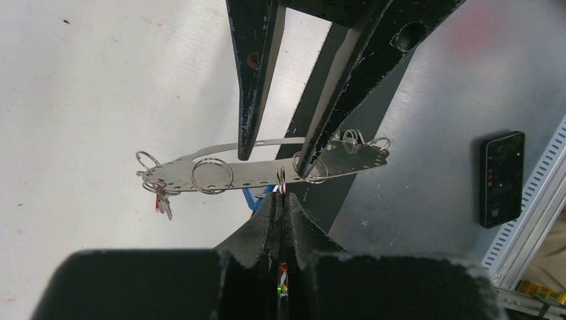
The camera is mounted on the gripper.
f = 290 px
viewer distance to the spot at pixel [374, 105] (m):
0.417
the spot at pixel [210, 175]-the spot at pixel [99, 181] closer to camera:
spot at pixel [210, 175]
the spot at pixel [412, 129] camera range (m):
0.443
